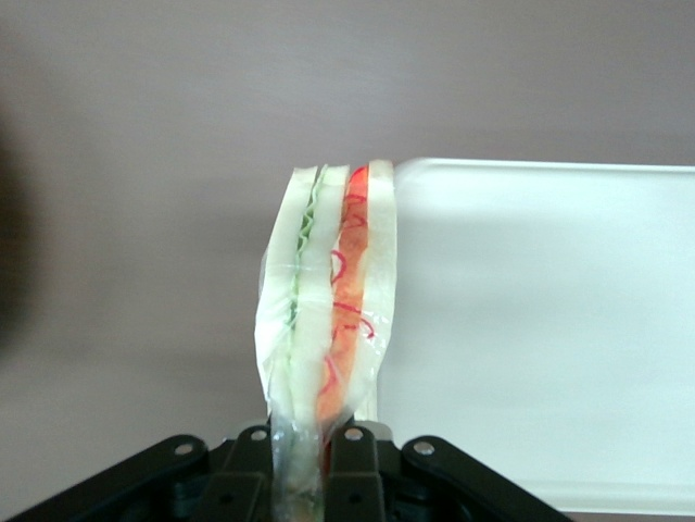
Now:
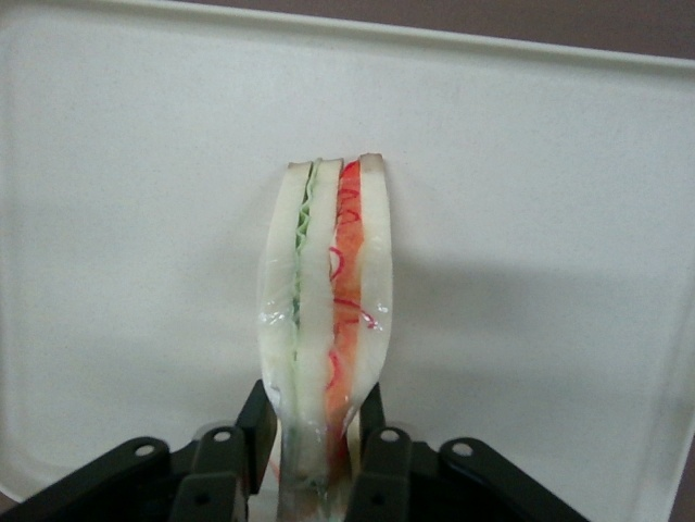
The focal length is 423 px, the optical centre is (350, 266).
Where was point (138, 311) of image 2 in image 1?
[489, 365]
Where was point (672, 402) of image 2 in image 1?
out of view
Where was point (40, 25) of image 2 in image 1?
[439, 176]
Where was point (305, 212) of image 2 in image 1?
moved
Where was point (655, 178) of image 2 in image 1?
out of view
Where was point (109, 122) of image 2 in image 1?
[481, 237]
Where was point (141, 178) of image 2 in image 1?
[501, 274]
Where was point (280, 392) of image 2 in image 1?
moved
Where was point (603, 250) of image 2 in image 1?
out of view
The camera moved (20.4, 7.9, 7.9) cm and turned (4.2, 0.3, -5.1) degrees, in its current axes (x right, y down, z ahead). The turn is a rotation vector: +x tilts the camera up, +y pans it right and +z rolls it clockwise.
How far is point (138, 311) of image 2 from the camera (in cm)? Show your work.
Match in image 1: (489, 365)
Lens distortion: small
Corrected for the turn = (489, 365) rotated by (-4.2, -0.3, 5.1) degrees = (479, 410)
Parallax in x = 479 - 138 = 341 px
Pixels from centre = 479 - 350 = 129 px
Depth = (focal length * move right - pixels from centre * move ahead) / parallax = (423 * 20.4 - 129 * 7.9) / 341 = (8629.2 - 1019.1) / 341 = 7610.1 / 341 = 22.3 cm
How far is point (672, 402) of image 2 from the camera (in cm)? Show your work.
Match in image 1: out of view, so can't triangulate
Depth ~ 21.6 cm
